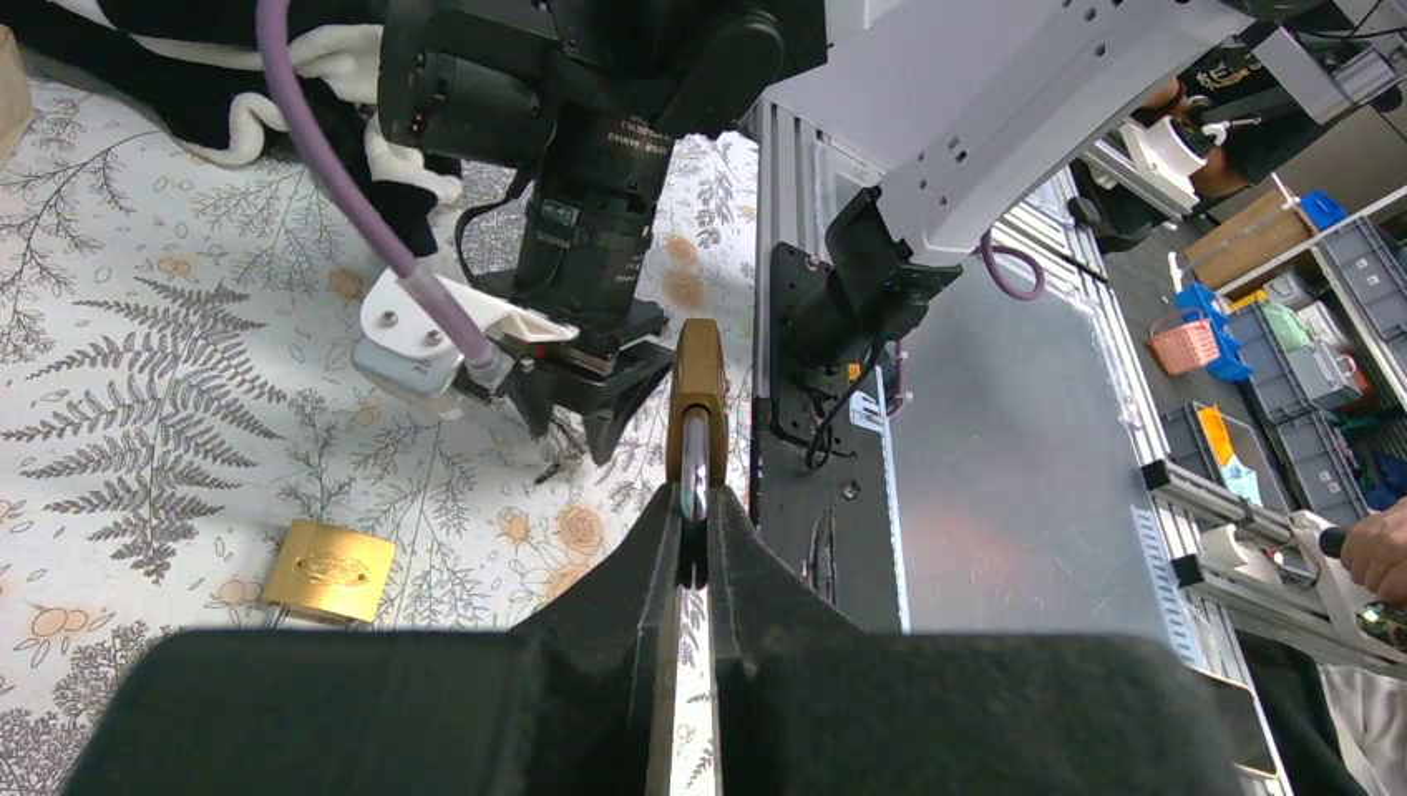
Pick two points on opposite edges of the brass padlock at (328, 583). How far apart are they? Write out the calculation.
Real span ≈ 4.6 cm
Opposite edges: (274, 569), (380, 597)
Span in pixels = √((380 − 274)² + (597 − 569)²) = 110 px
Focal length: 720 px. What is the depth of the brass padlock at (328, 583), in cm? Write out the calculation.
Depth = focal length × real span / span in pixels = 720 × 4.6 / 110 = 30.1 cm
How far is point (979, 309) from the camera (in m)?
0.78
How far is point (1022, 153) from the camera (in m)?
0.40
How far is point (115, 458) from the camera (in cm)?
31.6
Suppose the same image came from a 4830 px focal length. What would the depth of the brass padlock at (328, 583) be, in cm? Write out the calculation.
Depth = focal length × real span / span in pixels = 4830 × 4.6 / 110 = 202.0 cm
